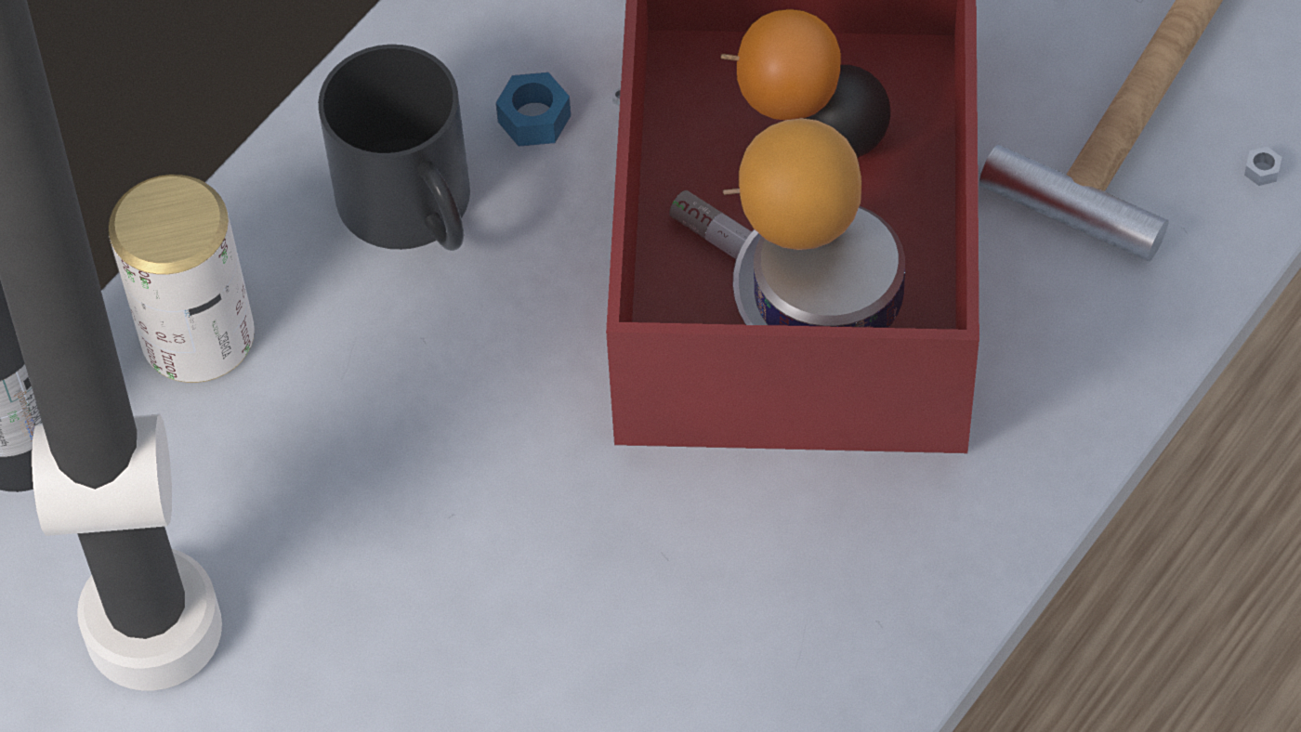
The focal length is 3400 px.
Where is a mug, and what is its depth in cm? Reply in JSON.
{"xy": [390, 120], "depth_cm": 202.5}
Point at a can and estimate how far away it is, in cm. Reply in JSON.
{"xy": [834, 279], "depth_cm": 189.6}
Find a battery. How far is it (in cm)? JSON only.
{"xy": [709, 223], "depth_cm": 198.3}
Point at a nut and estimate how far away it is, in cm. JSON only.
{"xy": [1265, 158], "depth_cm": 201.6}
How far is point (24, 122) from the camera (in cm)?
149.3
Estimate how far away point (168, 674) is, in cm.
184.0
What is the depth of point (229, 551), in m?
1.90
